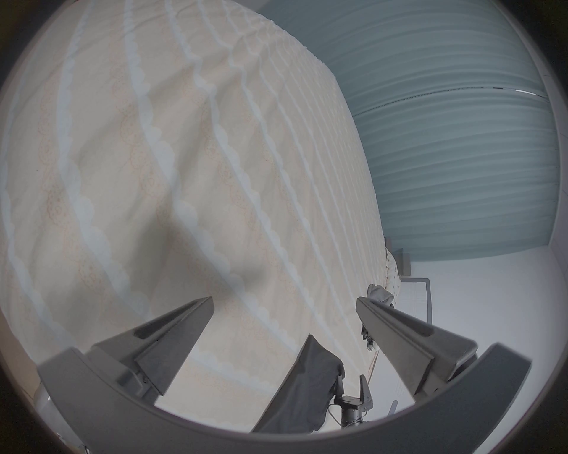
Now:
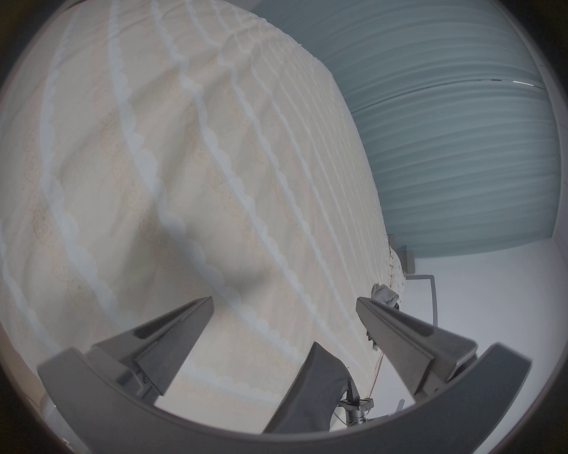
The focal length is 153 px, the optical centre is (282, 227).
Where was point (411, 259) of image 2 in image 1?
[407, 262]
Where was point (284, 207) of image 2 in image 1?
[286, 203]
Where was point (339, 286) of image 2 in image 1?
[336, 282]
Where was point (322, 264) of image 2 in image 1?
[320, 260]
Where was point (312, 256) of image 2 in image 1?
[311, 251]
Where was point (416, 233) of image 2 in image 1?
[412, 236]
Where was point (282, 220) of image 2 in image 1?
[284, 215]
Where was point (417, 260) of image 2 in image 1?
[413, 263]
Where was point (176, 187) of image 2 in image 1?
[190, 178]
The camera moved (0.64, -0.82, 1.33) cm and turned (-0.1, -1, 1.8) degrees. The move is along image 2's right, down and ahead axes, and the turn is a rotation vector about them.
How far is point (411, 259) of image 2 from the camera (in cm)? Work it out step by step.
Match in image 1: (407, 262)
Lens distortion: too large to triangulate
Estimated depth ≈ 143.3 cm
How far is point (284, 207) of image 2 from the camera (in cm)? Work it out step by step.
Match in image 1: (286, 203)
Lens distortion: small
Corrected for the turn = (286, 203) rotated by (0.1, 1, -1.8) degrees = (288, 203)
Parallax in x = 288 - 284 = 4 px, too small to triangulate
Estimated depth ≈ 21.5 cm
